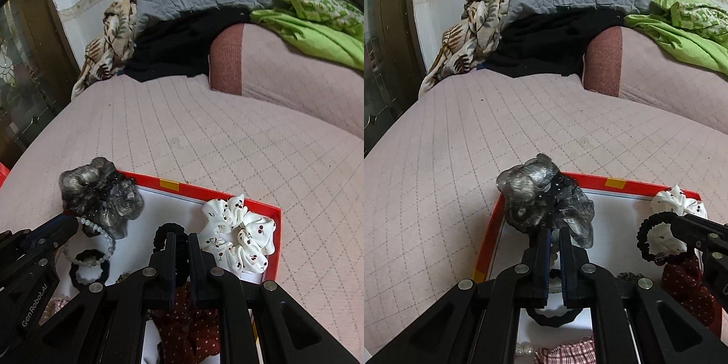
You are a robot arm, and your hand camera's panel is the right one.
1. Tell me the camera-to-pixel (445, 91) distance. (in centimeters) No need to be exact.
Looks like 45 centimetres.
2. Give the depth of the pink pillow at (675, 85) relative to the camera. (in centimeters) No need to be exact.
Somewhere near 36 centimetres.
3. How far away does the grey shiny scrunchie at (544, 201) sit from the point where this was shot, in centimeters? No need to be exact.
Estimated at 16 centimetres.
